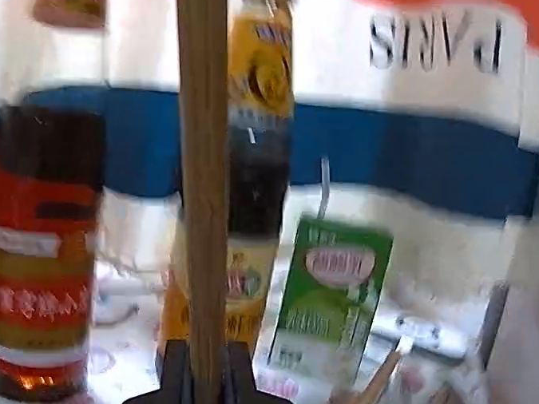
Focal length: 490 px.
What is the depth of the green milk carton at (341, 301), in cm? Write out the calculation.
Actual size ~ 6.2 cm
Edge pixels: (285, 289), (375, 309)
Size in the image = sqrt((375 - 285)**2 + (309 - 289)**2) = 92 px
Distance from the camera = focal length * actual size / size in the image = 490 * 6.2 / 92 = 33.0 cm
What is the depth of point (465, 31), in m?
0.26
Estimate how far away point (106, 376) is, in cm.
27.8
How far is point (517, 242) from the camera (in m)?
0.35
